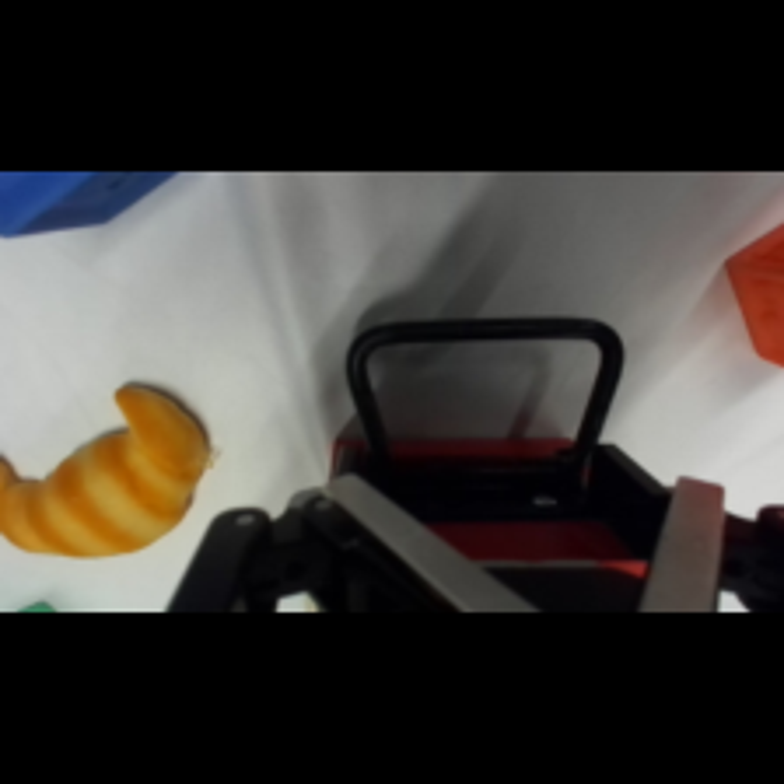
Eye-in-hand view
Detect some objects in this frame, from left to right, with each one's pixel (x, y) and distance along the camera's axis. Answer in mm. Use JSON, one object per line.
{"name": "blue plastic block", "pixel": [29, 201], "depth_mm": 115}
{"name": "toy croissant", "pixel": [131, 488], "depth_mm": 185}

